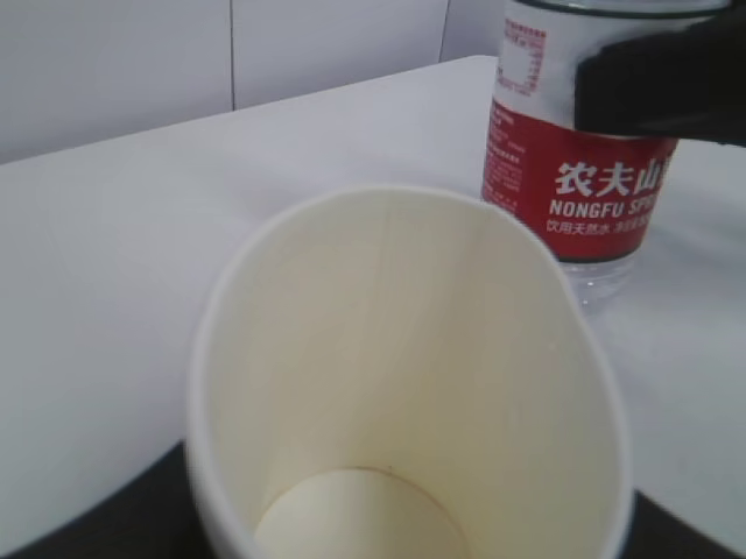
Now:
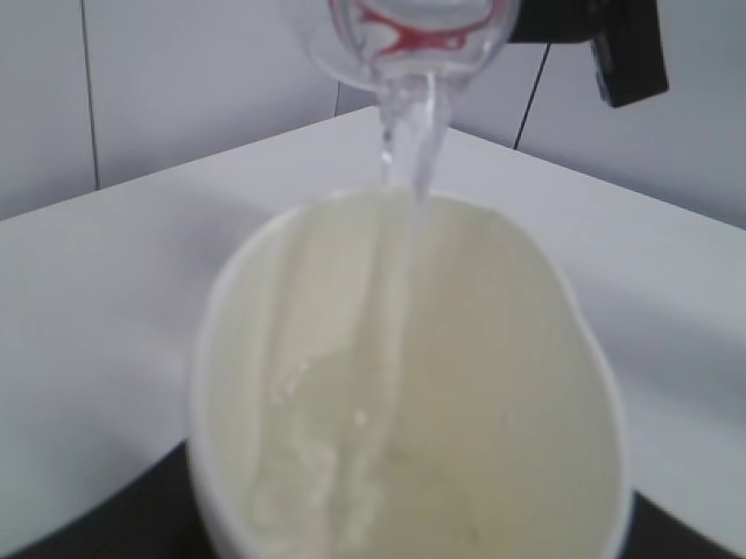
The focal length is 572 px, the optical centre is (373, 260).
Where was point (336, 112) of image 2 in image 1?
[440, 58]
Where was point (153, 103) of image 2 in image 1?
[281, 31]
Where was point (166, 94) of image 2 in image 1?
[292, 24]
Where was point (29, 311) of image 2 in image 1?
[192, 184]
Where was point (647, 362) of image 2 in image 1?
out of view
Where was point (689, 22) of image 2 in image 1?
out of view
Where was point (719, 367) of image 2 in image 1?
out of view
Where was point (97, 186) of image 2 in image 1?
[232, 107]
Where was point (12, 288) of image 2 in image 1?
[175, 168]
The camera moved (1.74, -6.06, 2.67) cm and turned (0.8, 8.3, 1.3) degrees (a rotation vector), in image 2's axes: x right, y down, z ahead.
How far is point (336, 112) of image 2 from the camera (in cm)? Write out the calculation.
Same point in image 1: (440, 58)
Lens distortion: small
Corrected for the turn = (440, 58) rotated by (-0.8, -8.3, -1.3) degrees = (352, 68)
Parallax in y = 68 − 112 = -44 px
Pixels from centre = 68 − 260 = -192 px
Depth = (focal length × move down − pixels from centre × move ahead) ÷ parallax = (572 × (-6.06) − (-192) × 2.67) ÷ (-44) = (-3466.32 − (-512.64)) ÷ (-44) = -2953.68 ÷ (-44) = 67.1 cm
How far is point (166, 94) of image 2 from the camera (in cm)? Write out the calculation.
Same point in image 1: (292, 24)
Lens distortion: small
Corrected for the turn = (292, 24) rotated by (-0.8, -8.3, -1.3) degrees = (200, 29)
Parallax in y = 29 − 94 = -65 px
Pixels from centre = 29 − 260 = -231 px
Depth = (focal length × move down − pixels from centre × move ahead) ÷ parallax = (572 × (-6.06) − (-231) × 2.67) ÷ (-65) = (-3466.32 − (-616.77)) ÷ (-65) = -2849.55 ÷ (-65) = 43.8 cm
